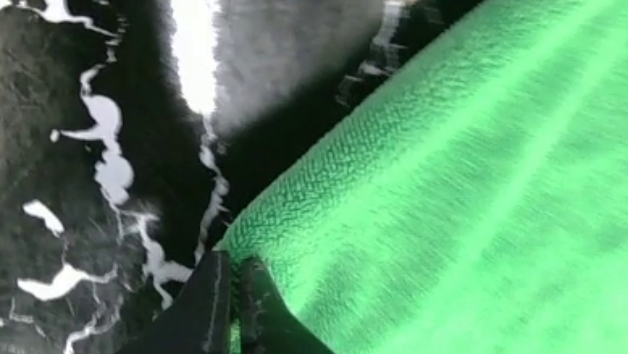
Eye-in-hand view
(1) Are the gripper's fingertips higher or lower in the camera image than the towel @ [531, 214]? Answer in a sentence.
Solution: The gripper's fingertips are lower in the camera image.
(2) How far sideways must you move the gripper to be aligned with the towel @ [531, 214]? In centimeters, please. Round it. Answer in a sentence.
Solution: It comes to 9 centimeters right.
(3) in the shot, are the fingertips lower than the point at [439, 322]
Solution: No.
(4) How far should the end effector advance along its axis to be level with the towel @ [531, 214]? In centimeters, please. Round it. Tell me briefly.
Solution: Roughly 3 centimeters ahead of the tips.
